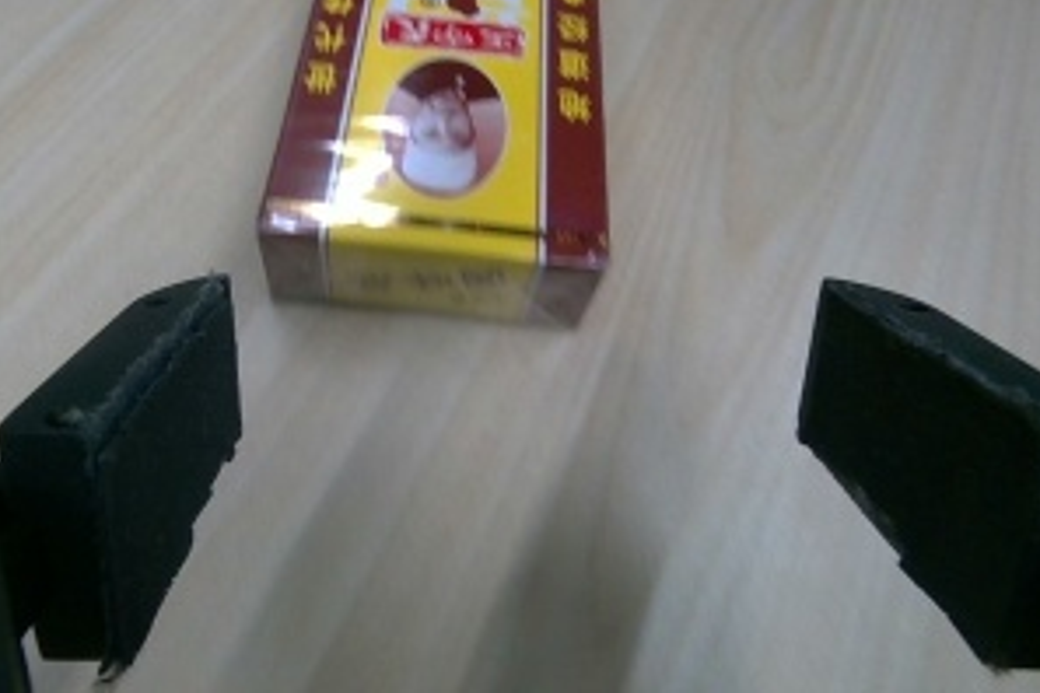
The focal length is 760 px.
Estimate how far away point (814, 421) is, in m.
0.09
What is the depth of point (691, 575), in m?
0.13
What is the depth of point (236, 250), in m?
0.15
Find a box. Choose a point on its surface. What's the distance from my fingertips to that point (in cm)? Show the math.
Where the fingertips would meet: pixel (520, 323), depth ≈ 11.4 cm
Box: pixel (432, 211), depth ≈ 12.8 cm
Ahead = object depth - fingertip depth = 12.8 - 11.4 = 1.4 cm
Right of the fingertips ≈ -1.3 cm
Down from the fingertips ≈ -1.8 cm
Distance = sqrt(ahead^2 + right^2 + down^2) = sqrt(1.4^2 + (-1.3)^2 + (-1.8)^2) = 2.6 cm
